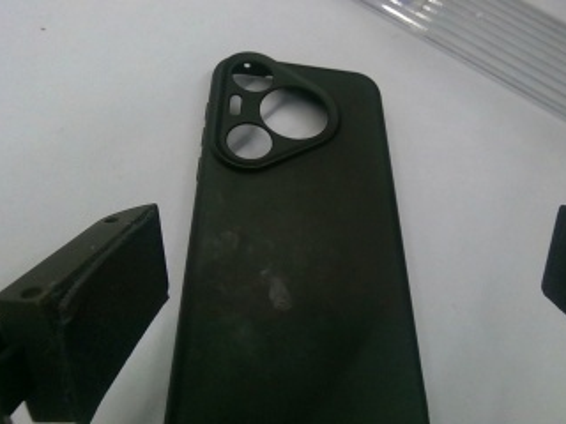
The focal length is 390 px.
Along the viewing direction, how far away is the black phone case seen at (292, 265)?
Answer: About 0.131 m.
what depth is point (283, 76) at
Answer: Estimated at 0.172 m.
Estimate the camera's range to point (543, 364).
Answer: Roughly 0.134 m.
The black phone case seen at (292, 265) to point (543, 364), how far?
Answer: Roughly 0.101 m.
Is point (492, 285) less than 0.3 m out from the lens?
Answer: yes
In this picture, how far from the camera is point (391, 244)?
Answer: Maybe 0.139 m.
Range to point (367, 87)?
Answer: I'd say 0.178 m.
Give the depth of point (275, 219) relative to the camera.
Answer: Around 0.139 m.
